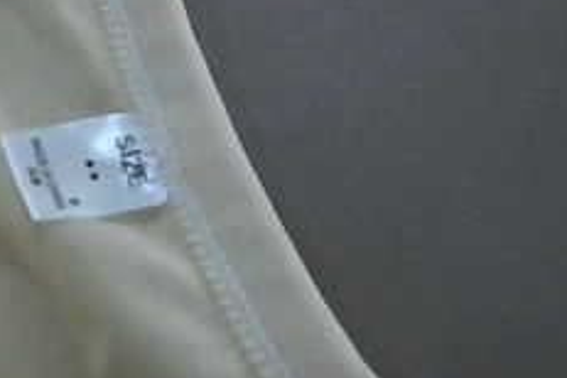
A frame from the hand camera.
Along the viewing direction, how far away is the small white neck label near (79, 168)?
Maybe 20 cm.

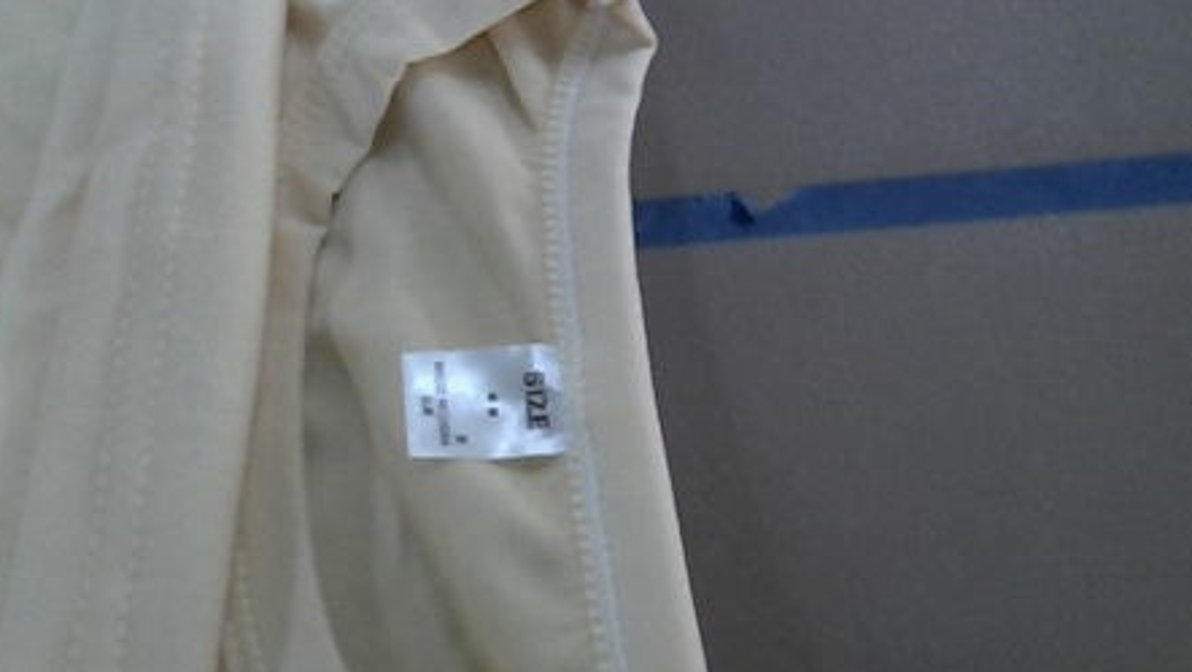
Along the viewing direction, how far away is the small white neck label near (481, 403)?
Maybe 21 cm.

